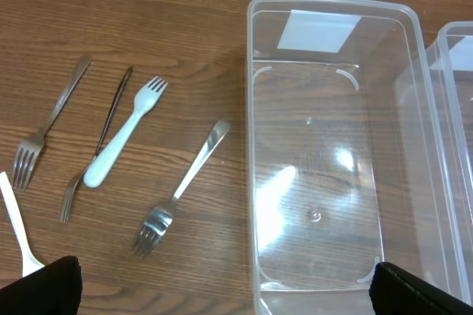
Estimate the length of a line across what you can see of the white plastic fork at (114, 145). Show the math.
Physical size: about 15.9 cm
Endpoints: (87, 186), (160, 78)
Size in pixels = sqrt((160 - 87)^2 + (186 - 78)^2) = 130 px
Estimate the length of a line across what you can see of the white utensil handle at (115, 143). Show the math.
Physical size: about 10.1 cm
Endpoints: (88, 185), (136, 114)
Size in pixels = sqrt((136 - 88)^2 + (185 - 114)^2) = 86 px
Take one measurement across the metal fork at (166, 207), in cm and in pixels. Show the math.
Physical size: about 18.6 cm
Endpoints: (137, 255), (221, 120)
Size in pixels = sqrt((221 - 137)^2 + (255 - 120)^2) = 159 px
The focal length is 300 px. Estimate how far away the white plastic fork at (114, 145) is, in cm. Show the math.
Depth = focal length * physical size / size in pixels = 300 * 15.9 / 130 = 36.7 cm
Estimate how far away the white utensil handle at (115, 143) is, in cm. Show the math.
Depth = focal length * physical size / size in pixels = 300 * 10.1 / 86 = 35.2 cm
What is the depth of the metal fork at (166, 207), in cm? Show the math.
Depth = focal length * physical size / size in pixels = 300 * 18.6 / 159 = 35.1 cm
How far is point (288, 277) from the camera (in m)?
0.335
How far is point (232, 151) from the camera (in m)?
0.367
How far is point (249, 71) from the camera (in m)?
0.292
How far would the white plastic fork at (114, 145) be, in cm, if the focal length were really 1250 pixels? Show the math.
Depth = focal length * physical size / size in pixels = 1250 * 15.9 / 130 = 152.9 cm
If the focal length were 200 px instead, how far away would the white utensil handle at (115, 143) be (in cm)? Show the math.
Depth = focal length * physical size / size in pixels = 200 * 10.1 / 86 = 23.5 cm
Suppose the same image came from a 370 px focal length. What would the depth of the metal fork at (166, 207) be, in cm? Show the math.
Depth = focal length * physical size / size in pixels = 370 * 18.6 / 159 = 43.3 cm
